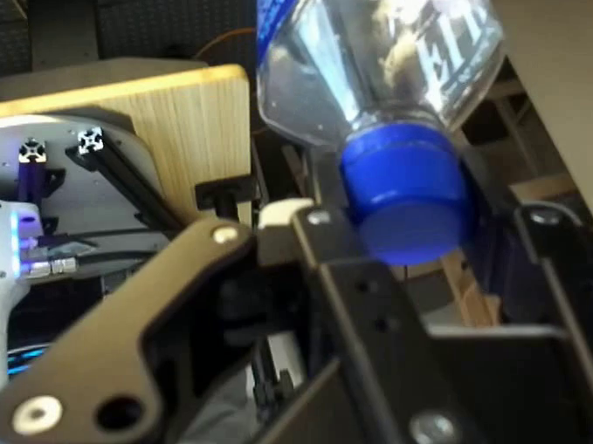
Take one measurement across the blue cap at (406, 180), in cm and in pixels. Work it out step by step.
Actual span ≈ 3.5 cm
Endpoints: (392, 123), (426, 261)
Span in the image = √((426 − 392)² + (261 − 123)²) = 142 px
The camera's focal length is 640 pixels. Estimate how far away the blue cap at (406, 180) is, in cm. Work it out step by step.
Depth = focal length × actual span ÷ span in the image = 640 × 3.5 ÷ 142 = 15.8 cm
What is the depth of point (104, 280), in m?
1.04
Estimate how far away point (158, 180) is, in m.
0.83
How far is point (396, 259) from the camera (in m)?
0.16
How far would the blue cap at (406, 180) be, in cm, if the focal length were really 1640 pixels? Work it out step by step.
Depth = focal length × actual span ÷ span in the image = 1640 × 3.5 ÷ 142 = 40.4 cm
